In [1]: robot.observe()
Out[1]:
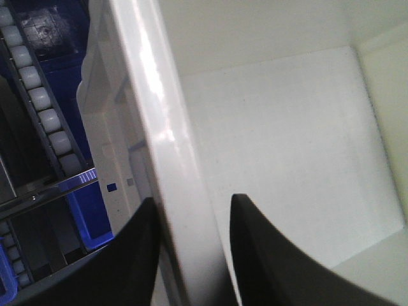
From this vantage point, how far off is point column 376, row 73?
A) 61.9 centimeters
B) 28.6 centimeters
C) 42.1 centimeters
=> C
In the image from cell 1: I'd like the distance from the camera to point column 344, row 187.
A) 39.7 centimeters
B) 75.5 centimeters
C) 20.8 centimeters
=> A
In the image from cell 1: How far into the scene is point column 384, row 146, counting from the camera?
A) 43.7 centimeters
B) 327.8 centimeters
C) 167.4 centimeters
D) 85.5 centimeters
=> A
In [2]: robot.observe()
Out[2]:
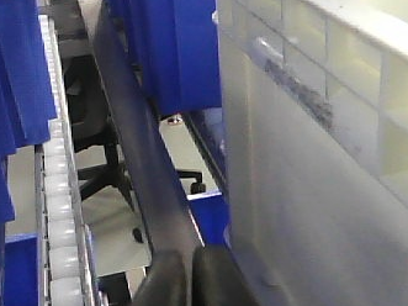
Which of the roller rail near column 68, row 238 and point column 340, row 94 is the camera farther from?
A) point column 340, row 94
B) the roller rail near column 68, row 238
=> B
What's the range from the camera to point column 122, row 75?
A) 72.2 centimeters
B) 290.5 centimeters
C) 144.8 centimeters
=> A
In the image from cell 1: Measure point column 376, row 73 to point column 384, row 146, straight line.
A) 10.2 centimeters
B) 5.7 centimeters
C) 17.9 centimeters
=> A
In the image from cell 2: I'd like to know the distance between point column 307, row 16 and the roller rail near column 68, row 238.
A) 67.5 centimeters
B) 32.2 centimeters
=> B
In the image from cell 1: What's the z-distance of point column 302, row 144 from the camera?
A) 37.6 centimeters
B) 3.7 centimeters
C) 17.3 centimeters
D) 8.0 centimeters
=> A
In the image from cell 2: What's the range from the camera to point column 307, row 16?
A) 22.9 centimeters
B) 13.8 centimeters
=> A
